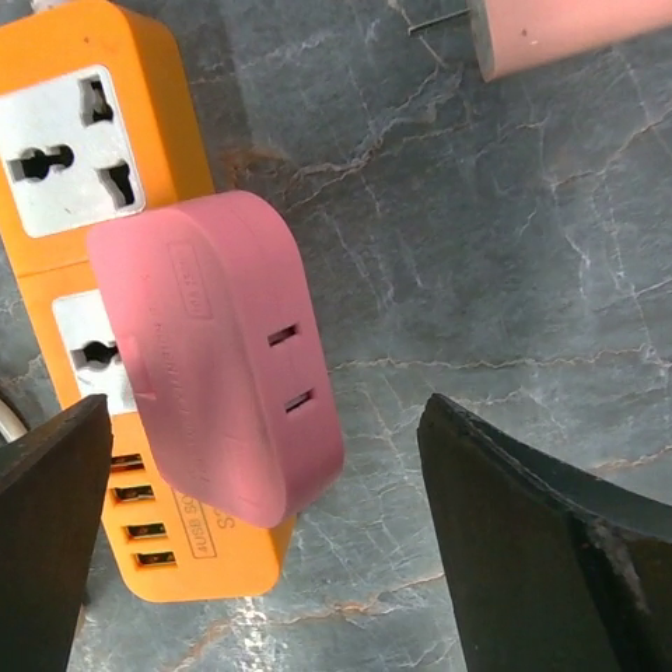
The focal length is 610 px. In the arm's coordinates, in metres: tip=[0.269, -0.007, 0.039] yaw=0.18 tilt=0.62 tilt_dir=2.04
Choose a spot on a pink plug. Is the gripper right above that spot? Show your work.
Pink plug: pixel (220, 359)
Where the gripper would land: (265, 406)
Error right in the image ≈ -0.003 m
Error up in the image ≈ 0.020 m
Image right, in the arm's axes = (cos(yaw), sin(yaw)) = (cos(0.18), sin(0.18)) = (0.984, 0.179)
Image up, in the arm's axes = (-sin(yaw), cos(yaw)) = (-0.179, 0.984)
Move = error right * image right + error up * image up = -0.003 * (0.984, 0.179) + 0.020 * (-0.179, 0.984) = (-0.007, 0.019) m
New position = tip + move = (0.269, -0.007) + (-0.007, 0.019) = (0.262, 0.012) m
Distance to move = sqrt((-0.007)^2 + 0.019^2) = 0.02025 m
Lined up (within 0.02 m)? 0.02025 >= 0.02, so no
